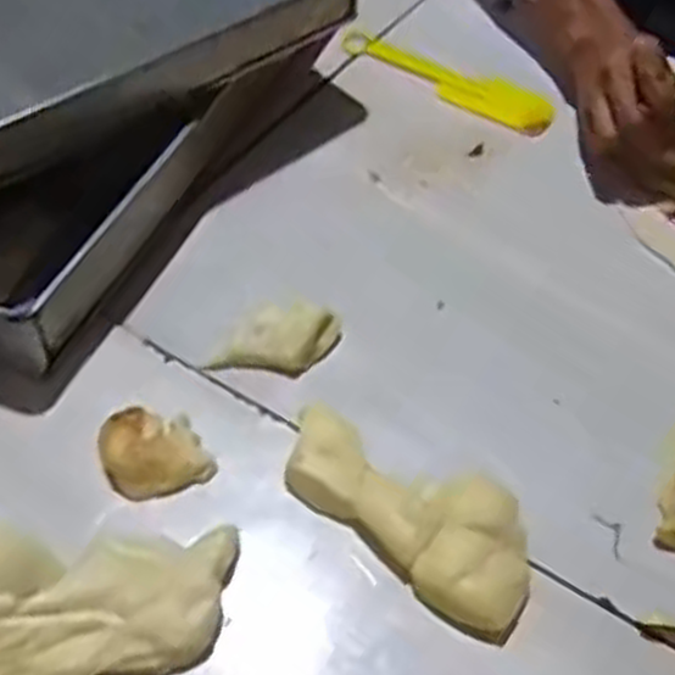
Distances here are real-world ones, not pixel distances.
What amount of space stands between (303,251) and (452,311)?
0.11 m

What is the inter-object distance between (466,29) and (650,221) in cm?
31.5

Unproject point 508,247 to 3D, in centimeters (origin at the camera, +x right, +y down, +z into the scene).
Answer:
(12.3, -6.4, 68.0)

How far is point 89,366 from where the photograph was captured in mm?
598

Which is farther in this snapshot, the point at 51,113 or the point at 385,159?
the point at 385,159

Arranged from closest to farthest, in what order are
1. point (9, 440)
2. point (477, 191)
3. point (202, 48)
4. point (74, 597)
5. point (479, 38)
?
point (74, 597) < point (9, 440) < point (202, 48) < point (477, 191) < point (479, 38)

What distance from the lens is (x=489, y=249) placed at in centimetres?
67.9

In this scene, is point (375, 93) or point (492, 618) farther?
point (375, 93)

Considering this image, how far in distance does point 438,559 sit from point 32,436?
0.25 m

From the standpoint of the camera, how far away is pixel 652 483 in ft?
1.80

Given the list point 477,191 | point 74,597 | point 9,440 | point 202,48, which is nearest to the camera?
point 74,597

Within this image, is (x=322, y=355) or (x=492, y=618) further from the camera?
(x=322, y=355)

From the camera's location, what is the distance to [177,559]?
19.50 inches

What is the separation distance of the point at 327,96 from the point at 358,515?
0.41 m

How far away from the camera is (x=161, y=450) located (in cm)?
54.5

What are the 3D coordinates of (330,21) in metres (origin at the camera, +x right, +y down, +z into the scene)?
(-0.004, -0.225, 0.687)

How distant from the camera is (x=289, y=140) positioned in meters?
0.76

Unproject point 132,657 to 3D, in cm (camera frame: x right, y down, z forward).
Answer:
(-10.0, 15.6, 47.0)

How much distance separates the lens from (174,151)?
0.65m

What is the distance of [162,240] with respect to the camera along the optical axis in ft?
2.23

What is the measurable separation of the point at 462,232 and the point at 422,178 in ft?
0.19

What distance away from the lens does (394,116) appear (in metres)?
0.76

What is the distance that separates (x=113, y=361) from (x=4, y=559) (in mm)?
152
